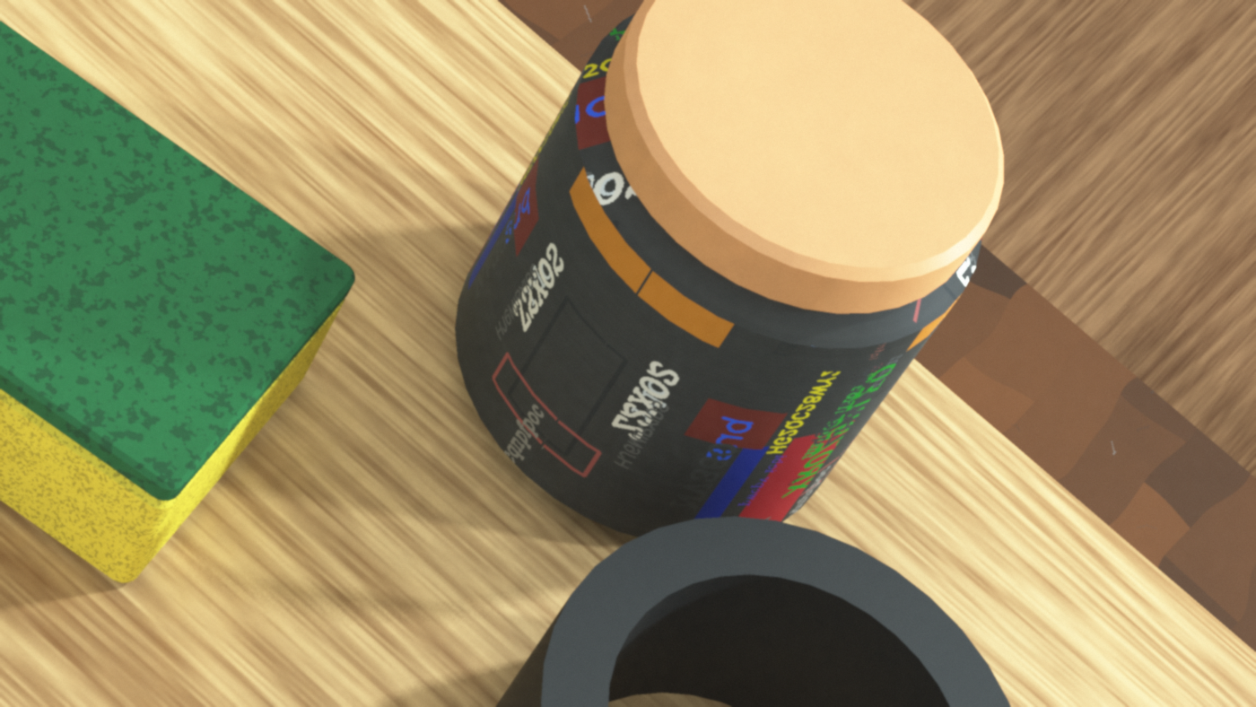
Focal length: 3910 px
[request] What is the distance between the camera and the jar @ column 728, row 255?
[reply] 760mm.
[request] Kindly provide the distance between the jar @ column 728, row 255 and the spot at column 568, row 4.
[reply] 698mm.
[request] 300mm: is the spot at column 484, row 381 farther than that from the camera? True or false?
[reply] True.
[request] What's the spatial distance between the spot at column 201, row 666 and the spot at column 1159, row 345?
[reply] 2041mm.
[request] How far away does the spot at column 1159, row 345 sit from the point where this was shot?
[reply] 2763mm.
[request] Guess how far the spot at column 608, row 56 is from the lens.
[reply] 793mm.
[request] The spot at column 484, row 381 is how far from the spot at column 462, row 468?
[reply] 19mm.
